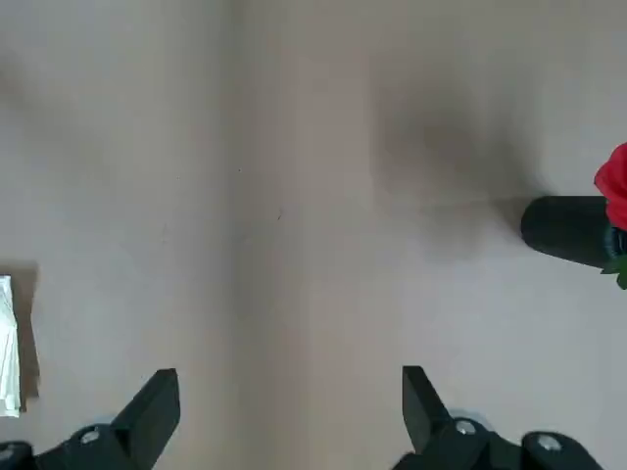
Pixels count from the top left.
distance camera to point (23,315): 64.7 centimeters.
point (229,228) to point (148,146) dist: 18.9 centimeters.
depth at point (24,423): 66.8 centimeters.
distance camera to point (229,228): 63.5 centimeters.
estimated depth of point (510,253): 64.2 centimeters.
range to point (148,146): 62.0 centimeters.
